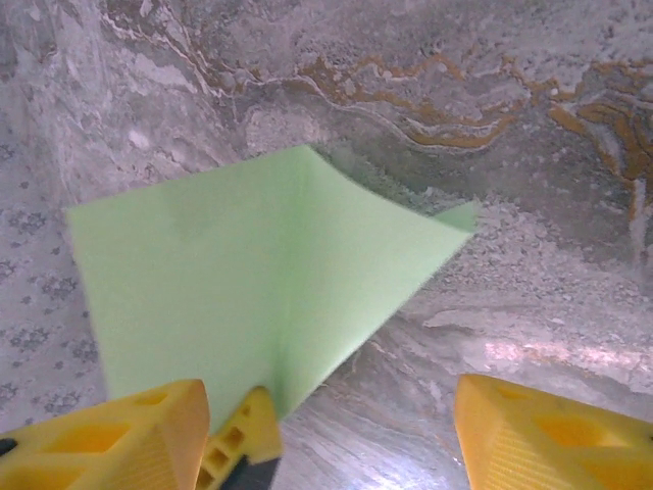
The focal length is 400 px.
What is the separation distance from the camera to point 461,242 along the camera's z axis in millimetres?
138

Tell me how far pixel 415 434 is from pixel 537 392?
131 millimetres

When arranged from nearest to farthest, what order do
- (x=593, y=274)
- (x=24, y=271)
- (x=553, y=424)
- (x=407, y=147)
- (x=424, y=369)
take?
(x=553, y=424) → (x=593, y=274) → (x=407, y=147) → (x=424, y=369) → (x=24, y=271)

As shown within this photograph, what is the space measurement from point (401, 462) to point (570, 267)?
14.8 cm

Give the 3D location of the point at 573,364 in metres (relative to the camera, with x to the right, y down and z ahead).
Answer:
(0.078, 0.038, 0.126)

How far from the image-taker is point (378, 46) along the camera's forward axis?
133 mm

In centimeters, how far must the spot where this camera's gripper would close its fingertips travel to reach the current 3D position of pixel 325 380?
14.8

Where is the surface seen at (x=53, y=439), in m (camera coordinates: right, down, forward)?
(-0.045, 0.032, 0.065)

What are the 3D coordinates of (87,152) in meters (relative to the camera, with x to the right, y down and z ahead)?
(-0.236, -0.091, 0.387)

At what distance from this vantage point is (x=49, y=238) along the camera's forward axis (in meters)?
0.637

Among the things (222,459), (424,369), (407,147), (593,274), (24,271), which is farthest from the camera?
(24,271)

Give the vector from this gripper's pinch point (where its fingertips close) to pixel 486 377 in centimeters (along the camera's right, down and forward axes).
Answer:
(3.4, -0.6, -0.6)

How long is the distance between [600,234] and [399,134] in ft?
0.226

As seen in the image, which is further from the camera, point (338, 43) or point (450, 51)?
point (338, 43)

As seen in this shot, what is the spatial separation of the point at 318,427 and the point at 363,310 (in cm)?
12.3

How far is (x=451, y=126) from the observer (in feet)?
0.412

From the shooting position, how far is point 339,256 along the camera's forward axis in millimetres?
179

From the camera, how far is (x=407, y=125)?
136 millimetres

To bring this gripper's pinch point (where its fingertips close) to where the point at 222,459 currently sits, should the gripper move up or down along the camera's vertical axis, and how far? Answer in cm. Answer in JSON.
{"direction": "down", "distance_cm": 7.5}

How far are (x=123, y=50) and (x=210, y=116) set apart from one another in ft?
0.327

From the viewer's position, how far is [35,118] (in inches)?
18.96

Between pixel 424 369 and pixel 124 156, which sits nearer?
pixel 424 369

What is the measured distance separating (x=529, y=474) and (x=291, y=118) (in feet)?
0.499

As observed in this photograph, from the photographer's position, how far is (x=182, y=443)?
0.079m

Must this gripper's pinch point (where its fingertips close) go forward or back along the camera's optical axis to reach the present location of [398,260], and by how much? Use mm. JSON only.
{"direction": "forward", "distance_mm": 66}

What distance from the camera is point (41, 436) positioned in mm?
66

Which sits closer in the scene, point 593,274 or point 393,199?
point 593,274
